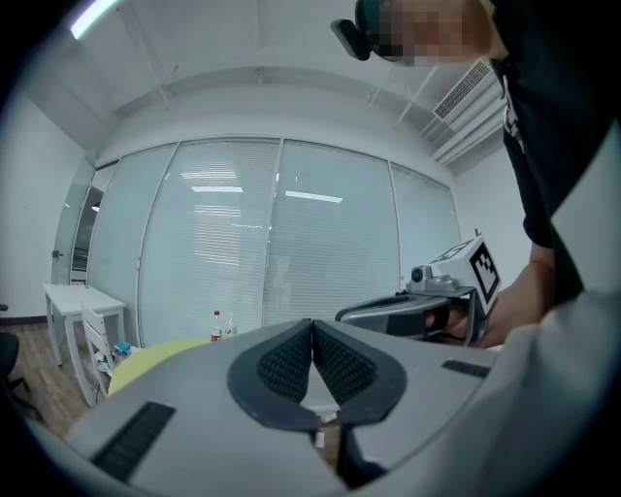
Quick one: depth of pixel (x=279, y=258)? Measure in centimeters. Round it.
101 centimeters

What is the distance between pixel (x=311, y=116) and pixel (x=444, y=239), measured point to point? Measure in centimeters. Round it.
198 centimeters

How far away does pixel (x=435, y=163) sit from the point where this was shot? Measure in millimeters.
1490 millimeters

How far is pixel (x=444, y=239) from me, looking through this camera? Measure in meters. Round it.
1.29 meters

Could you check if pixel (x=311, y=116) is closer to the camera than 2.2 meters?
yes

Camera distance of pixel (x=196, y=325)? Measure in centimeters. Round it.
85 centimeters

